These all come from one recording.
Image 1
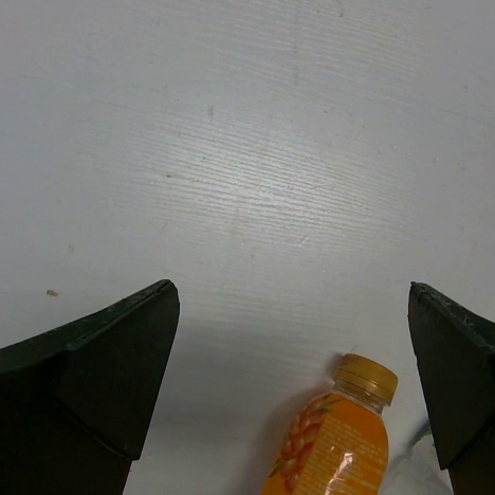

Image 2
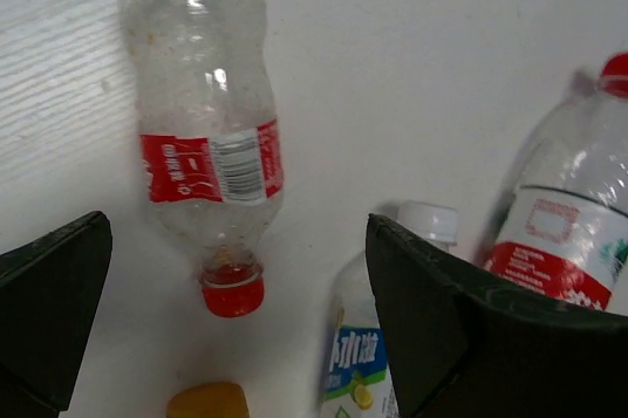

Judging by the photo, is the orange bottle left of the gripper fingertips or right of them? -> Left.
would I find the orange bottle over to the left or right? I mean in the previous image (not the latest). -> Right.
